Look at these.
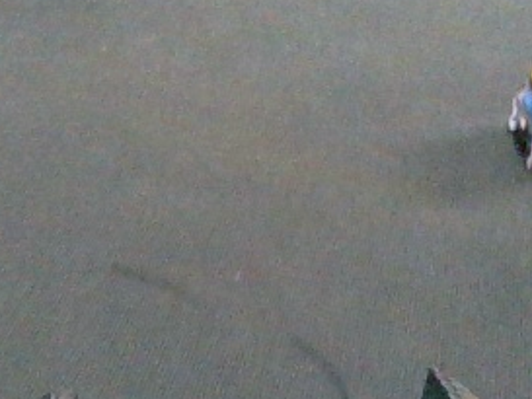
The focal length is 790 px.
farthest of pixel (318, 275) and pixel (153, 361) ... pixel (318, 275)
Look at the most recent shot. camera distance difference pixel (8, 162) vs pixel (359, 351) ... 45 millimeters
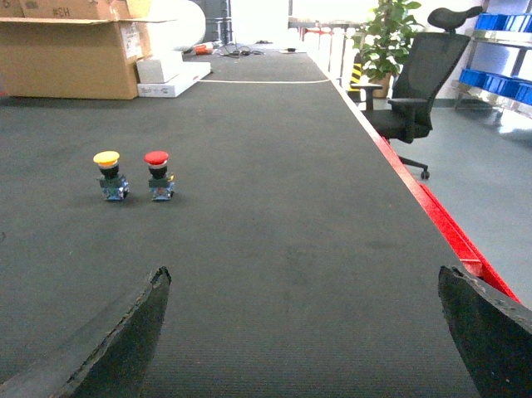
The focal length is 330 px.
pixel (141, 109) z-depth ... 1056 millimeters
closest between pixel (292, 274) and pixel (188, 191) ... pixel (292, 274)
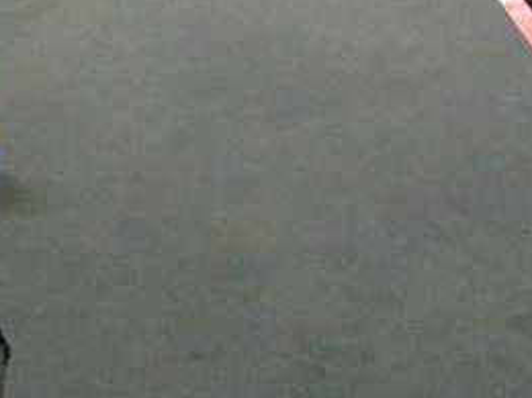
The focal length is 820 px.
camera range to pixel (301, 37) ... 773 millimeters
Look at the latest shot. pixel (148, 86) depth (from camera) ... 674 millimeters
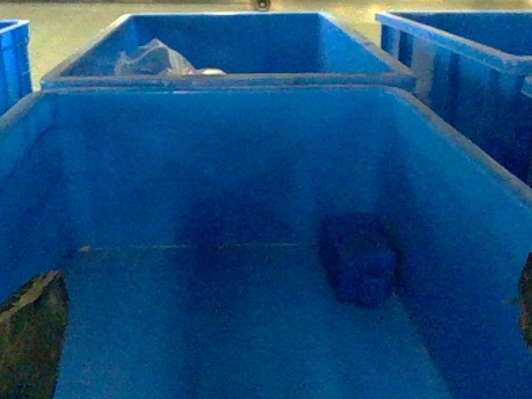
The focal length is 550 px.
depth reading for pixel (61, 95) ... 456 millimeters
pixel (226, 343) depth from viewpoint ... 418 millimeters
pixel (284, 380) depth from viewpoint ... 387 millimeters
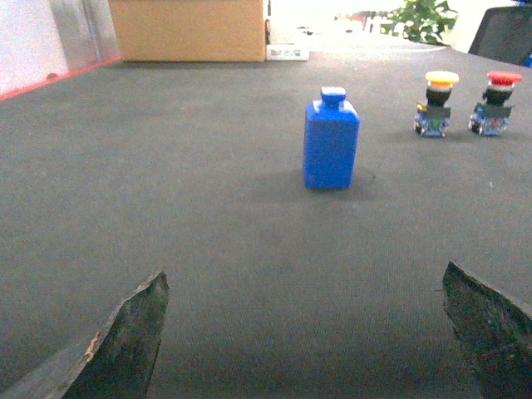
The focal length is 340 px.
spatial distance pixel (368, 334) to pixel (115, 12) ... 1143 millimeters
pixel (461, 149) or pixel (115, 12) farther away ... pixel (115, 12)
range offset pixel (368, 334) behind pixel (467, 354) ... 112 millimeters
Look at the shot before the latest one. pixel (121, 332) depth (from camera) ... 425 millimeters
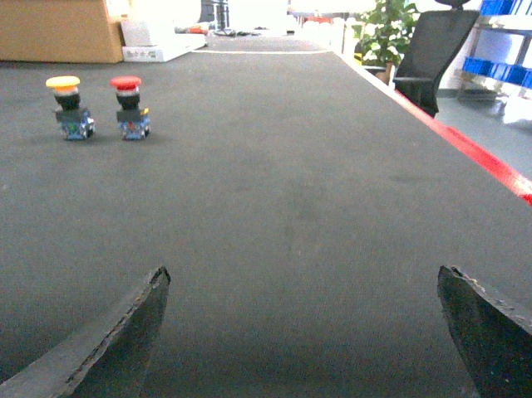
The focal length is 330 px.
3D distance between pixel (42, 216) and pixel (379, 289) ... 295 millimeters
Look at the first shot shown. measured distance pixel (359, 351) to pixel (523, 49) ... 229 millimeters
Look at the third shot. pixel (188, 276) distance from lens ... 459 millimeters
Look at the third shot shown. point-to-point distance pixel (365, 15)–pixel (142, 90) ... 278 millimeters
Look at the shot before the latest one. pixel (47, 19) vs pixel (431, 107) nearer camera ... pixel (431, 107)
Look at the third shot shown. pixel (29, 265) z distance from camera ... 463 millimeters
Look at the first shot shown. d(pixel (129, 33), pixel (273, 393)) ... 217 millimeters
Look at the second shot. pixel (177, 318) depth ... 359 millimeters
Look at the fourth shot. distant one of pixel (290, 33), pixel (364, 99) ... pixel (290, 33)
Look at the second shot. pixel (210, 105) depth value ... 1108 millimeters
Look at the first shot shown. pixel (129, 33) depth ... 396 millimeters
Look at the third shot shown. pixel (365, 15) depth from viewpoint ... 830 millimeters
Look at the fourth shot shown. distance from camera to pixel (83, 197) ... 499 millimeters
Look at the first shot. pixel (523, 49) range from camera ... 431 millimeters
